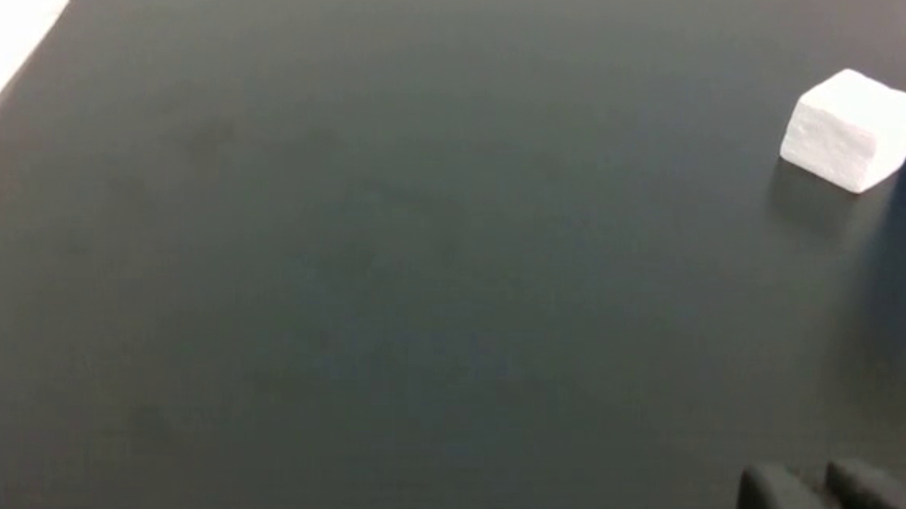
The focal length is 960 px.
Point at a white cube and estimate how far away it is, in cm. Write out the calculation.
Pixel: (853, 130)
Edges: (828, 181), (874, 80)
Size in pixels = sqrt((874 - 828)**2 + (181 - 80)**2) = 111 px
True size ~ 4.2 cm
Distance = focal length * true size / size in pixels = 960 * 4.2 / 111 = 36.3 cm
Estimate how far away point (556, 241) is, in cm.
32.3
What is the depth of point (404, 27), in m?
0.45
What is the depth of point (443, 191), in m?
0.34
